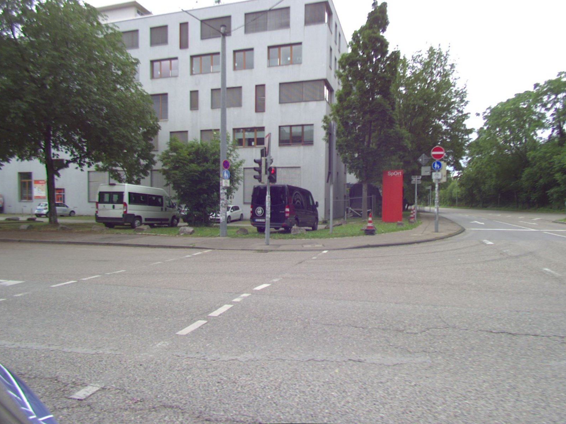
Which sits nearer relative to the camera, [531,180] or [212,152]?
[212,152]

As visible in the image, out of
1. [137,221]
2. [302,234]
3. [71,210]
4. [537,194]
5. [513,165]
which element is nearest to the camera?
[302,234]

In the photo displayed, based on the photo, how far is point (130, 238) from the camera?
16821mm

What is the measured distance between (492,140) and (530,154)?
39.2 ft

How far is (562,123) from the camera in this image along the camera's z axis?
144ft

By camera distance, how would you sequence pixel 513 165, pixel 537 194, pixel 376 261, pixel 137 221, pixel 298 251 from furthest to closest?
pixel 513 165, pixel 537 194, pixel 137 221, pixel 298 251, pixel 376 261

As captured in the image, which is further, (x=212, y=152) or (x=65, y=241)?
(x=212, y=152)

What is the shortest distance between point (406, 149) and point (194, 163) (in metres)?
13.0

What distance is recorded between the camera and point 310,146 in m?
32.2

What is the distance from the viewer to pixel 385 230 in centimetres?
1778

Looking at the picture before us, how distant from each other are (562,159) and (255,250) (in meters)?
45.6

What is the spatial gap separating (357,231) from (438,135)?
15243 mm

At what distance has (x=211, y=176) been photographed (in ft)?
66.9

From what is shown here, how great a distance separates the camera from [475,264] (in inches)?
337

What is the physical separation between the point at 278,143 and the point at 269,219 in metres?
21.2

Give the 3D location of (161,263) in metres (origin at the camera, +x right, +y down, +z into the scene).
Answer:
(-3.51, 1.45, 10.38)

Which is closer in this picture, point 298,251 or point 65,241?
point 298,251

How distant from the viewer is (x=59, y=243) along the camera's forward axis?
51.3 feet

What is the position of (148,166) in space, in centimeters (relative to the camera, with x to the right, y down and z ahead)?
(-1301, -427, 3475)

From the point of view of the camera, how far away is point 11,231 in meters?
20.9

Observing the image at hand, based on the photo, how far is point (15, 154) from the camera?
2407 centimetres

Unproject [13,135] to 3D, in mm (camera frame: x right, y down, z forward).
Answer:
(-13398, -3740, 18160)

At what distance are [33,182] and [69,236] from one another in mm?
31831
